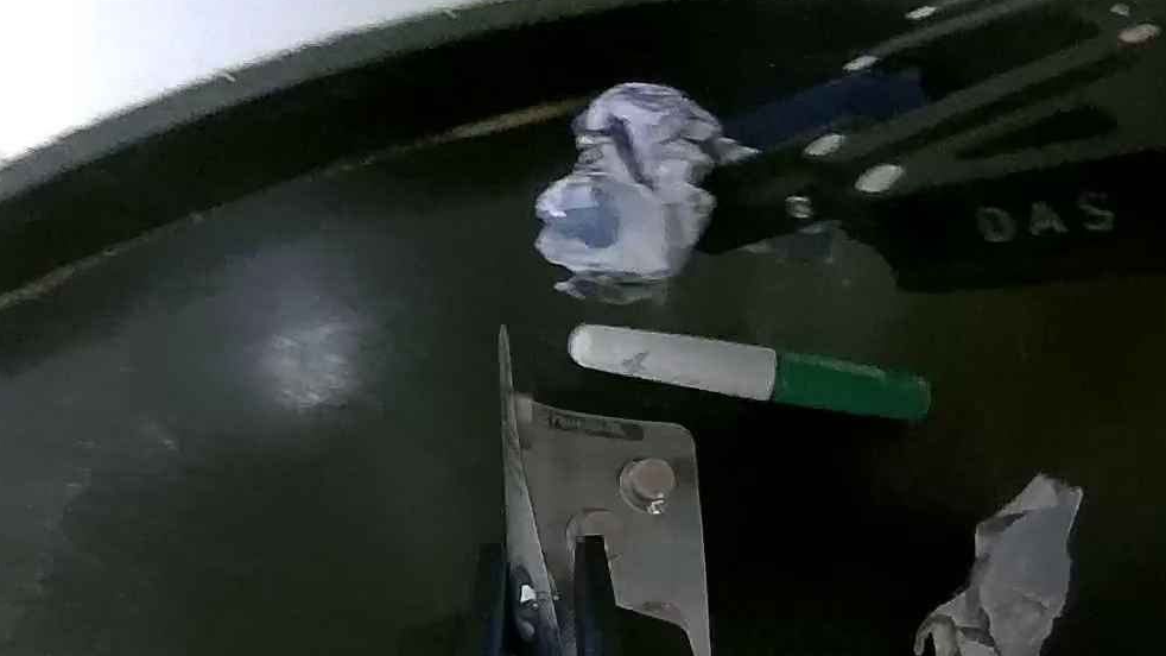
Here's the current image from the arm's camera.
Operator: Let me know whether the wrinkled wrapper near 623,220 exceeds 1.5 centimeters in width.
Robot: yep
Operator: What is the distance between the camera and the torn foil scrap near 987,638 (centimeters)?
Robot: about 13.4 centimeters
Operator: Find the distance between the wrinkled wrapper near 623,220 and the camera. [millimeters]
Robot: about 139 millimeters
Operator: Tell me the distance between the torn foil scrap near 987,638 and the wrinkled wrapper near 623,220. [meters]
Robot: about 0.123 meters
